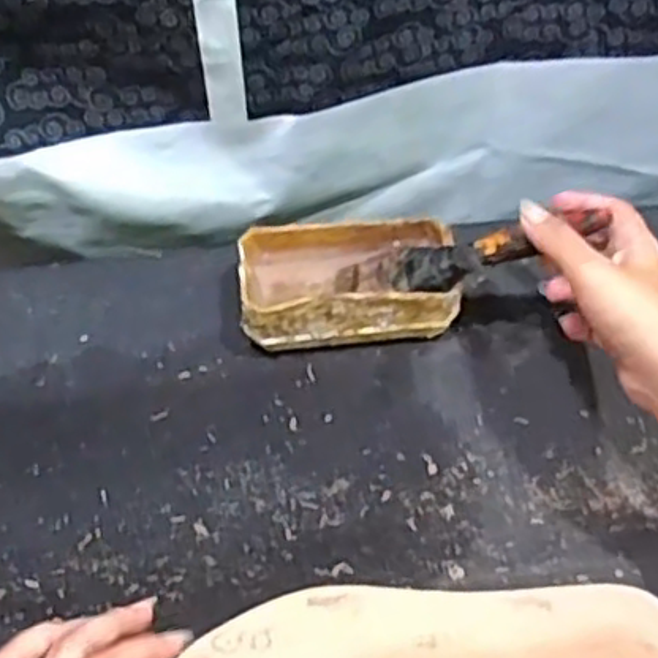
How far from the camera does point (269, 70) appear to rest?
0.706 metres

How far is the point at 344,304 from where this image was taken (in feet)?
1.695

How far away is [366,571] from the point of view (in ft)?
1.564

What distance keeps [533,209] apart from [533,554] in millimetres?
178

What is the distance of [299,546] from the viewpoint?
1.625 feet

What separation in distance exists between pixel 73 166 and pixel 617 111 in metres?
0.478

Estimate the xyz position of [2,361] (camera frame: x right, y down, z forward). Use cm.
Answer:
(-19.5, 1.9, 53.6)

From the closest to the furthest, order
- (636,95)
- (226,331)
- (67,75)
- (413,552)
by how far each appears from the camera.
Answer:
(413,552) < (226,331) < (67,75) < (636,95)

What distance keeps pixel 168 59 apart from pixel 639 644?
1.667ft

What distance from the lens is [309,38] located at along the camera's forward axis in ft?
2.277

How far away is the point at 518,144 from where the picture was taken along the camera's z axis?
86.4 centimetres

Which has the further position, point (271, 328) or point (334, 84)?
point (334, 84)

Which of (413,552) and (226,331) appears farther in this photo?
(226,331)

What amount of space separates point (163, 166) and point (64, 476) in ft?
1.072

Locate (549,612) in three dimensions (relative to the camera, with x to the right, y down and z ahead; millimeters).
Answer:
(103, 134, 434)

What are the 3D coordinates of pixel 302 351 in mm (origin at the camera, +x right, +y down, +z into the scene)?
(-16, 14, 546)

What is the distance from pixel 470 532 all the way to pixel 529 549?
0.032 meters

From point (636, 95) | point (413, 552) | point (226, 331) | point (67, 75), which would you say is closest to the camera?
point (413, 552)

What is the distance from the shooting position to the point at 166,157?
0.761m

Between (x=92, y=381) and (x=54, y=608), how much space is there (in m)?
0.133

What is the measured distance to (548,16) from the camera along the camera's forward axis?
74.8cm

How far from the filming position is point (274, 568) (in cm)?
48.1

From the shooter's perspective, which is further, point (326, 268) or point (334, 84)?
point (334, 84)
